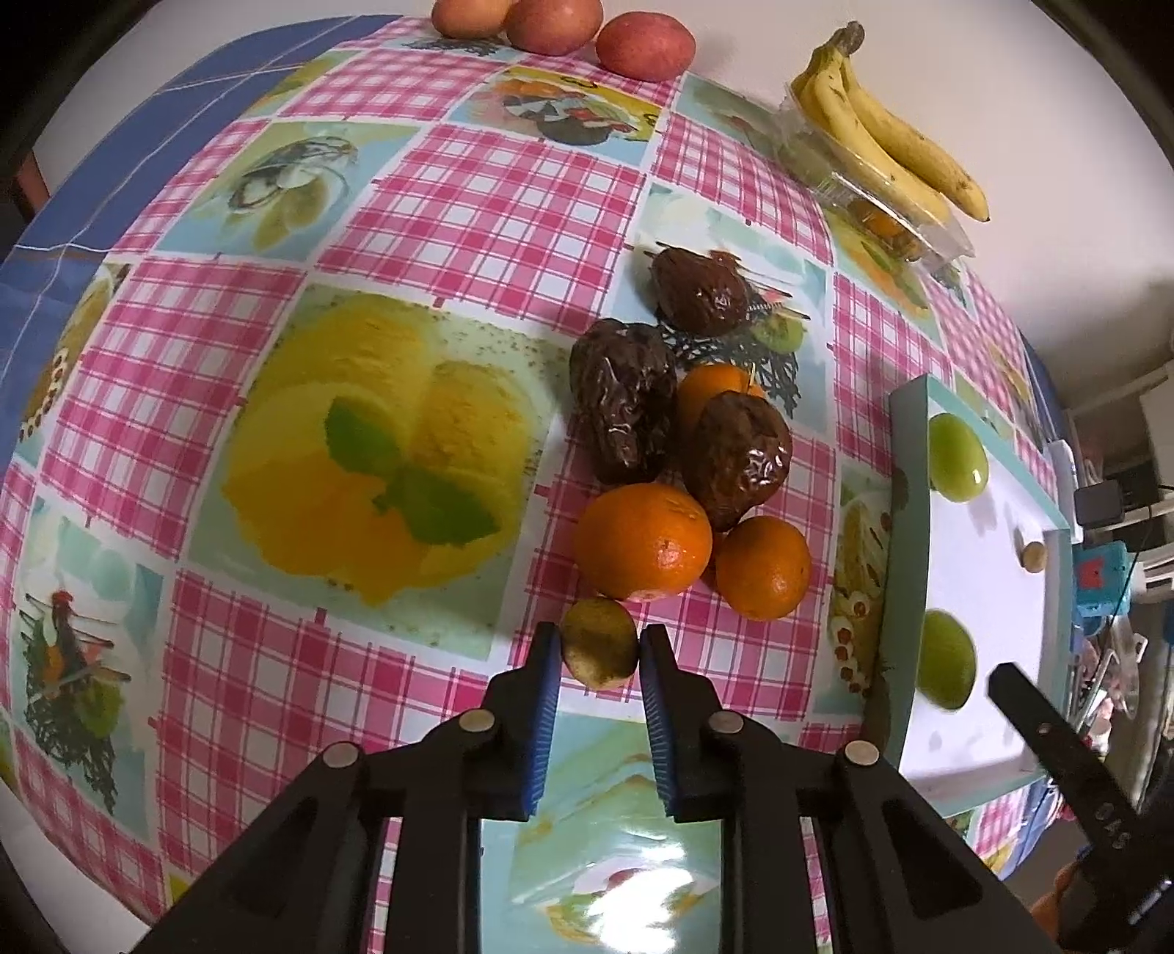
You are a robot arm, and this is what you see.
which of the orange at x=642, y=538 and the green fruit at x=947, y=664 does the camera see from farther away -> green fruit
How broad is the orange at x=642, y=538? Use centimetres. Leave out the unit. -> 3.8
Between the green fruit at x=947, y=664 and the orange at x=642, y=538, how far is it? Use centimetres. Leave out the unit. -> 15.8
